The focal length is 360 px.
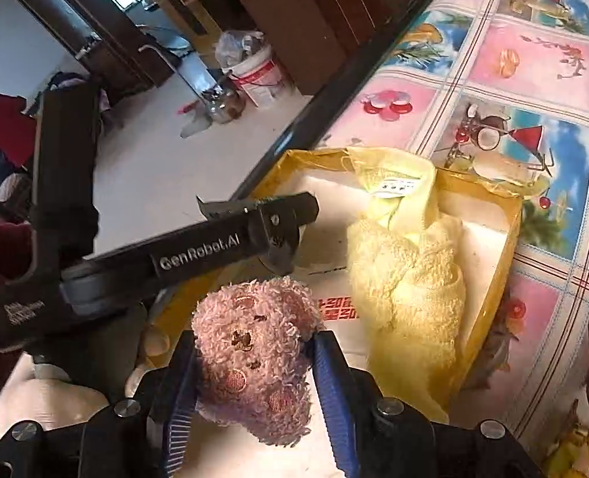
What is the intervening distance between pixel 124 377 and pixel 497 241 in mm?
215

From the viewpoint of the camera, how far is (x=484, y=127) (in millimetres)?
244

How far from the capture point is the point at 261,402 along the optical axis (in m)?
0.106

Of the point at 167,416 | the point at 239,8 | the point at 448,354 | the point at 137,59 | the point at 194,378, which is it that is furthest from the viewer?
the point at 137,59

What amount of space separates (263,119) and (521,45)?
1.669 metres

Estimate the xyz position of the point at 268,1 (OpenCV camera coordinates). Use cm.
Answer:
(-8.3, -101.4, 127.1)

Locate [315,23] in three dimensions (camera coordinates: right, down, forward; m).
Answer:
(0.109, -0.884, 1.274)

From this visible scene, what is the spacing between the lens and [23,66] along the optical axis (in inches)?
122.99

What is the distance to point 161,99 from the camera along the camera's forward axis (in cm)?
289.9

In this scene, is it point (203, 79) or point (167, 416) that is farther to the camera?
point (203, 79)

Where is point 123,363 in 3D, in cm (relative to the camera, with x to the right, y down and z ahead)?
(-7.7, 5.8, 14.2)

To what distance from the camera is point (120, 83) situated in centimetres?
335.8

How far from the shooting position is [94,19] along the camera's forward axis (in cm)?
251.2

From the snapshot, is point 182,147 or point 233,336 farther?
point 182,147

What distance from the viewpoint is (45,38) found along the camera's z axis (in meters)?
3.187

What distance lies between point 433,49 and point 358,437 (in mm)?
360

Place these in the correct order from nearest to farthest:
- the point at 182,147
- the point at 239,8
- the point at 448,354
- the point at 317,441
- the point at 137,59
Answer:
the point at 448,354 → the point at 317,441 → the point at 239,8 → the point at 182,147 → the point at 137,59

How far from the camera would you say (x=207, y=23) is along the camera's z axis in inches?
67.60

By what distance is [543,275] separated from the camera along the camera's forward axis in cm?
17.1

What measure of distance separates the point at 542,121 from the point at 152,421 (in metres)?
0.306

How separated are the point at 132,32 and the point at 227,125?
78.09 inches

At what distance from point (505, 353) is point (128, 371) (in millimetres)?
192

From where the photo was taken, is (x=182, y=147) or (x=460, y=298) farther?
(x=182, y=147)
